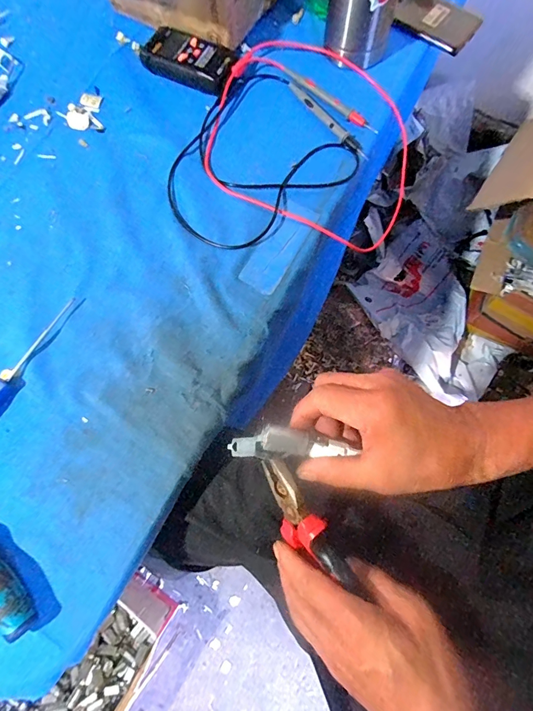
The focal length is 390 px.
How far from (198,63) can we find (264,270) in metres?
0.282

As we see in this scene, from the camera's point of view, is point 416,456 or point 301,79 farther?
point 301,79

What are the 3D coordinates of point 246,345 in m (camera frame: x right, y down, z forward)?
(-0.020, -0.010, 0.391)

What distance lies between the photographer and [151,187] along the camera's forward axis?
45.0 cm

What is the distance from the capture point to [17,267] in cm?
43.0

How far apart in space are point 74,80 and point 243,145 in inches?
9.53

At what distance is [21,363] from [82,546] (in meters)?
0.186

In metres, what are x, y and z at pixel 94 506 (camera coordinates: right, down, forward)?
(-0.155, 0.136, 0.354)

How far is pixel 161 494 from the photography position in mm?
357

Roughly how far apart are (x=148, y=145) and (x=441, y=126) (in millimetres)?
688

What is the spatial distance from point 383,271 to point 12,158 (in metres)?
0.875

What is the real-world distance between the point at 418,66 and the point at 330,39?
1.103ft

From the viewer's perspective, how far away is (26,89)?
1.637 ft

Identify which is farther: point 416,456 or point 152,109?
point 152,109

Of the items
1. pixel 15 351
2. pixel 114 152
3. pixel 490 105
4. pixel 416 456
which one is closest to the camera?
pixel 416 456

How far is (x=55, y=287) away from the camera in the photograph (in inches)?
16.44

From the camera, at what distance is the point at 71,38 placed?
527mm

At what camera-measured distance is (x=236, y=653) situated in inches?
34.01

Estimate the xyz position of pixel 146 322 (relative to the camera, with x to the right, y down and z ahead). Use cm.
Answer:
(-12.3, -3.4, 40.0)

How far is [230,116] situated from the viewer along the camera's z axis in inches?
18.78

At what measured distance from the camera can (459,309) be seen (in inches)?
39.97

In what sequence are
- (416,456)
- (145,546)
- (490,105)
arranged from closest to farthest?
(416,456), (145,546), (490,105)
